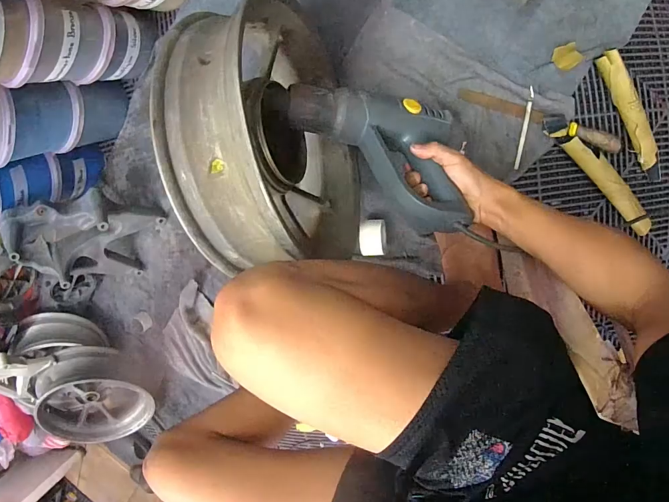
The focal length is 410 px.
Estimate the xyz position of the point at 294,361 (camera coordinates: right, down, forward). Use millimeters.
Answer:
(-31, 88, 313)

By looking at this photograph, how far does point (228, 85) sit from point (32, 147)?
513 mm

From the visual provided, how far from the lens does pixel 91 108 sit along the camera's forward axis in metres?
0.678

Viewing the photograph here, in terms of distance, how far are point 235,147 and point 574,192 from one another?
1.895 ft

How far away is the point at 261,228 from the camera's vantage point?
419 millimetres

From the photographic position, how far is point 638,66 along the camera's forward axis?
1.649ft

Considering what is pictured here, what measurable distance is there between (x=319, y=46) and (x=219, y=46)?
33.1cm

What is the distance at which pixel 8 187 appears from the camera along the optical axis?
0.586 meters

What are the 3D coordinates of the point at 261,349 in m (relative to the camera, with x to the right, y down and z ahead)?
(-0.058, 0.080, 0.320)

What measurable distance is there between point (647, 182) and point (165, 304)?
41.82 inches

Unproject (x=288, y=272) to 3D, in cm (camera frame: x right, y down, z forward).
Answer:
(-4.2, 2.0, 37.2)

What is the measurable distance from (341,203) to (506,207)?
272mm

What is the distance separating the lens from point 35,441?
1.087 m

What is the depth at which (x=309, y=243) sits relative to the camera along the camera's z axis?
562mm

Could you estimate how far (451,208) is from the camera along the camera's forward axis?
1.529 ft

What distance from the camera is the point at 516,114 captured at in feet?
1.929

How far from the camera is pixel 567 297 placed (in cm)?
39.4
